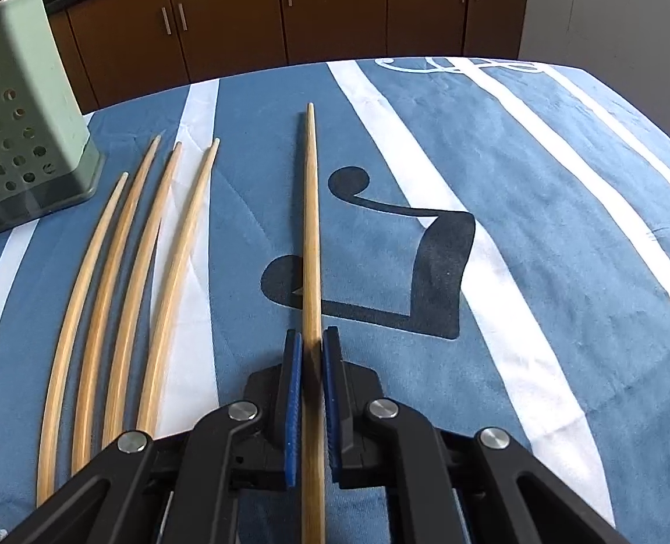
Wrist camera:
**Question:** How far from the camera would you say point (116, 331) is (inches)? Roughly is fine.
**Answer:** It's roughly 5 in from the lens.

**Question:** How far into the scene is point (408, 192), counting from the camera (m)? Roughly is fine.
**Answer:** 0.18 m or so.

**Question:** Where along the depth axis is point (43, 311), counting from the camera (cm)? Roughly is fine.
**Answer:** Estimated at 14 cm.

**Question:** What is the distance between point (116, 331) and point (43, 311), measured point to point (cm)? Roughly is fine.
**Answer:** Somewhere around 5 cm.

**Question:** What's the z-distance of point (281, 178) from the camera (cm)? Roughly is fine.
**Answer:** About 19 cm from the camera.

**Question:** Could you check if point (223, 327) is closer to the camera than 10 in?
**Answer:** Yes

